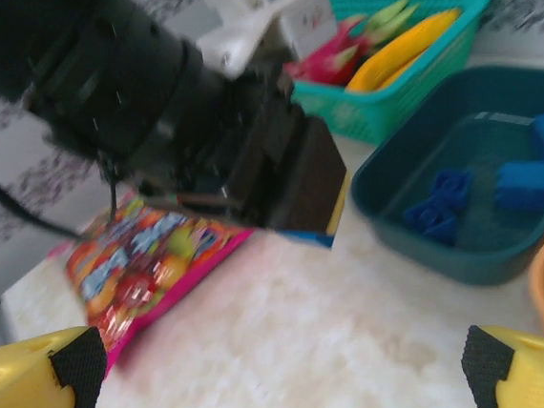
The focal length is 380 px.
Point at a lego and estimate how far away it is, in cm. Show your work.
Pixel: (524, 185)
Edge pixels: (524, 161), (524, 210)
Span in the image = 210 - 161 = 49 px
Real span ≈ 4.5 cm
Distance = focal length × real span / span in the image = 380 × 4.5 / 49 = 34.9 cm
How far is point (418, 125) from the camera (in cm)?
40.6
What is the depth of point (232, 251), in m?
0.434
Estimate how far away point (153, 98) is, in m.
0.131
